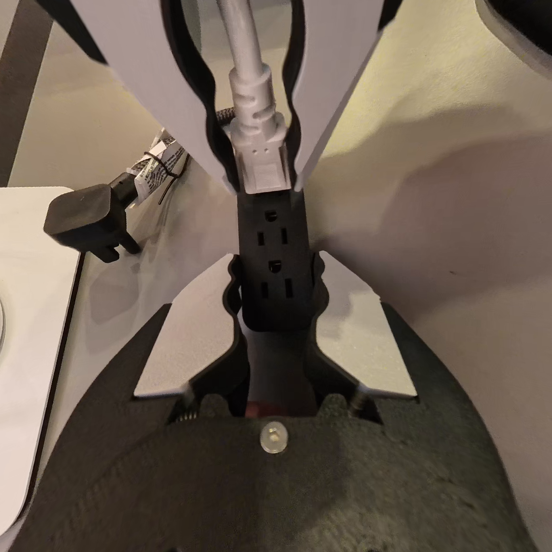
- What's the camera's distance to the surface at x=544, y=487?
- 11.0 cm
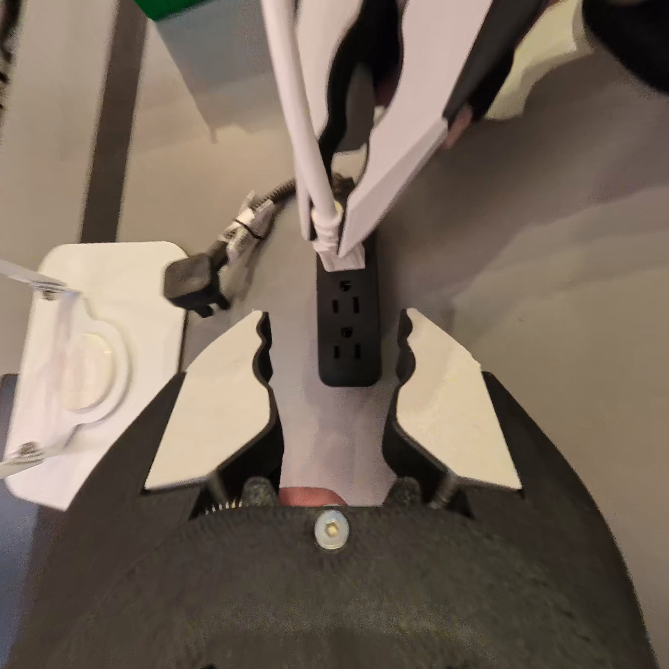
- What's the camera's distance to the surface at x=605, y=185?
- 17.0 cm
